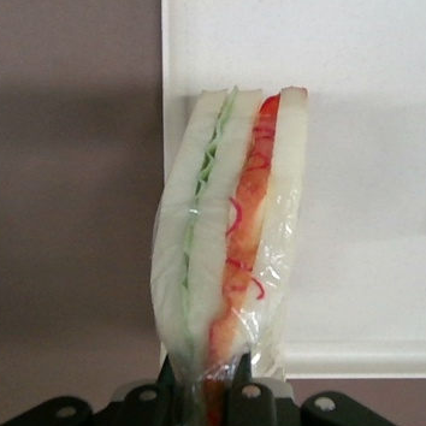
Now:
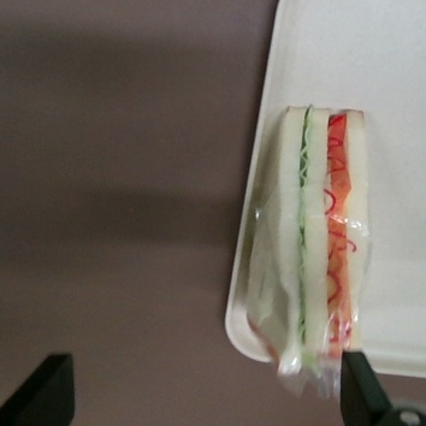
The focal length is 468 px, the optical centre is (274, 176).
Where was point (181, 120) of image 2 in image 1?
[80, 106]
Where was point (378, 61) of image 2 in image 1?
[295, 7]
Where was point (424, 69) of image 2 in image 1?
[351, 8]
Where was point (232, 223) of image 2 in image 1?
hidden
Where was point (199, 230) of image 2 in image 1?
[124, 232]
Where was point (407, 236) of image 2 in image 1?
[368, 211]
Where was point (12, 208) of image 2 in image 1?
out of view
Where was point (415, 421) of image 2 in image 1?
on the gripper
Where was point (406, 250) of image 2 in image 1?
[369, 229]
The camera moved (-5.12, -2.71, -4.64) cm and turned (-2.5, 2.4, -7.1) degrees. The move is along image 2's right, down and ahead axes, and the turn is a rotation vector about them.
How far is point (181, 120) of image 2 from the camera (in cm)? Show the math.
Same point in image 1: (80, 106)
Lens distortion: small
With the camera's turn undone = (80, 106) rotated by (2.5, -2.4, 7.1) degrees = (67, 58)
Disparity in x = 67 - 181 = -114 px
Pixels from centre = 67 - 274 = -207 px
Depth = (focal length × move right - pixels from centre × move ahead) / disparity = (468 × (-5.12) - (-207) × (-4.64)) / (-114) = (-2396.16 - 960.48) / (-114) = -3356.64 / (-114) = 29.4 cm
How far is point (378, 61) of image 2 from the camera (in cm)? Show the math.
Same point in image 1: (295, 7)
Lens distortion: small
With the camera's turn undone = (295, 7) rotated by (2.5, -2.4, 7.1) degrees = (298, -13)
Disparity in x = 298 - 378 = -80 px
Pixels from centre = 298 - 274 = 24 px
Depth = (focal length × move right - pixels from centre × move ahead) / disparity = (468 × (-5.12) - 24 × (-4.64)) / (-80) = (-2396.16 - (-111.36)) / (-80) = -2284.8 / (-80) = 28.6 cm
